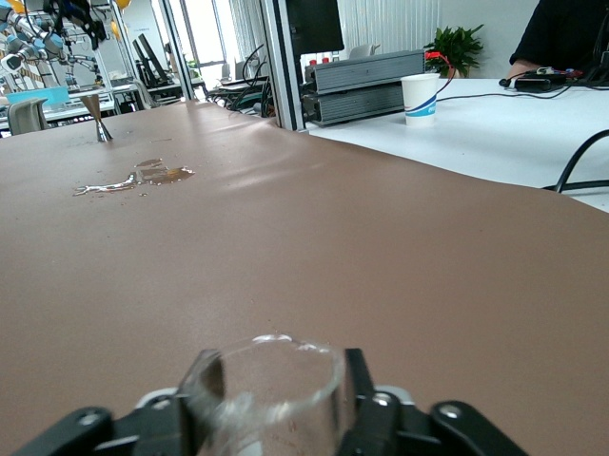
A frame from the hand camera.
**Planning a pinch grasp on the cup at <420, 87>: how wide is it? Roughly is fine.**
About 55mm

**length the cup at <420, 87> please
Roughly is fine.**
About 89mm

